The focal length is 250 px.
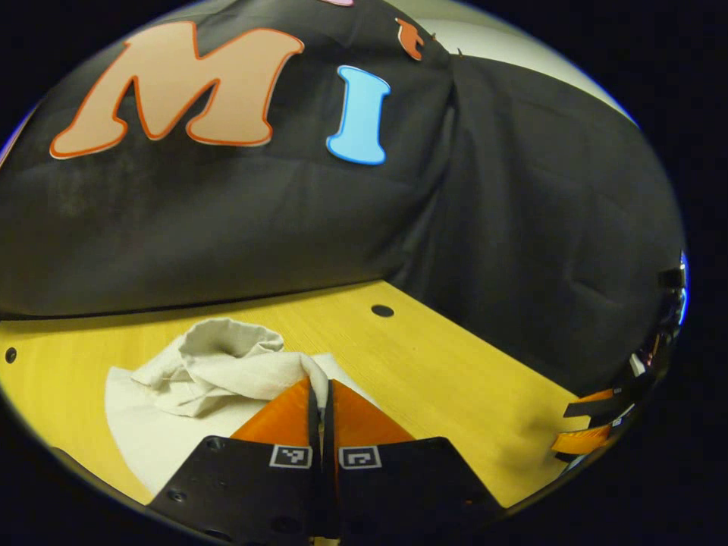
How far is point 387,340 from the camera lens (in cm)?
43.0

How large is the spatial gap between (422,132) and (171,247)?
0.573 meters

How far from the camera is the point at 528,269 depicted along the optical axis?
2.124ft

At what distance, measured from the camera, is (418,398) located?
0.307m

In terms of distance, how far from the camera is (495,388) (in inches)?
13.54

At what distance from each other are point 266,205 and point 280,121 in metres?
0.151

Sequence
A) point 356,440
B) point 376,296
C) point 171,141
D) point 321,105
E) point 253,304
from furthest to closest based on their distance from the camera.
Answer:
point 376,296, point 253,304, point 321,105, point 171,141, point 356,440

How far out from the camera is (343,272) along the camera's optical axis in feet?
1.663

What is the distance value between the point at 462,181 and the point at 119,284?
85.4 cm

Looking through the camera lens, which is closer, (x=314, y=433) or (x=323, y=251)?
(x=314, y=433)

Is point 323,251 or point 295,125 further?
point 323,251

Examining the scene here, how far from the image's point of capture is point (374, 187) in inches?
17.42

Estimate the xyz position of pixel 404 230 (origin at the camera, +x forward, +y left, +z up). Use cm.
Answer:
(56.7, -9.9, 11.3)

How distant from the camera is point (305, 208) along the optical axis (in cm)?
37.5

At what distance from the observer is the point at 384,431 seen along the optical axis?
3.32 inches

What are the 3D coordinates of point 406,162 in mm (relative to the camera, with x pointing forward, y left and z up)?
(477, -102, 272)

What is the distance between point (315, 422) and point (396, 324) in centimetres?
41.3

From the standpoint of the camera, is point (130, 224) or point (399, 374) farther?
point (399, 374)

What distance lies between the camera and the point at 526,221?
0.633 meters

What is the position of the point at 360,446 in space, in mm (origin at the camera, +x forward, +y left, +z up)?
(73, -2, -77)

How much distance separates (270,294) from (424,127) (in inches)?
21.92

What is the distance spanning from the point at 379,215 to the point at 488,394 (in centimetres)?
43.9

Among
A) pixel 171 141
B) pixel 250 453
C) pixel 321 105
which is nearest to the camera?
pixel 250 453
